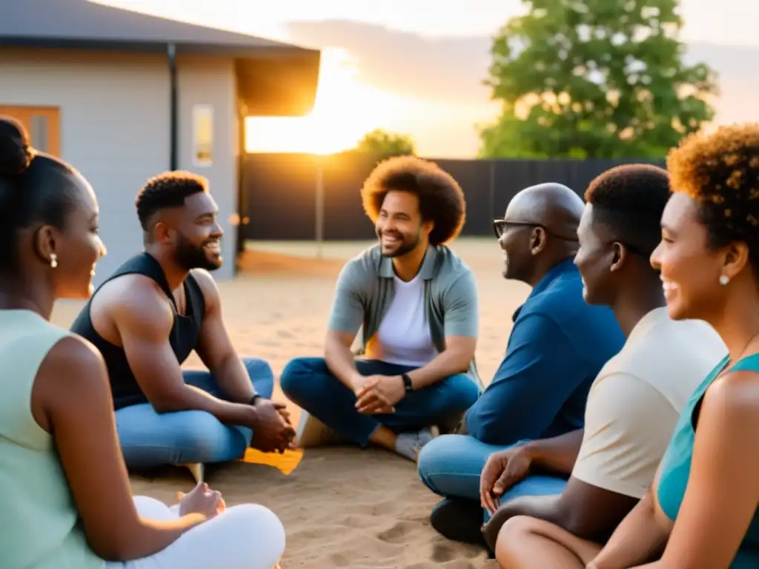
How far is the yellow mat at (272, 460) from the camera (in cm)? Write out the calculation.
Endpoints: (242, 459), (301, 461)
Physical size ≈ 29.2 cm
Size in pixels = √((301 - 242)² + (461 - 459)²) = 59 px
Focal length ≈ 920 px
Depth = focal length · physical size / size in pixels = 920 · 29.2 / 59 = 455.3 cm
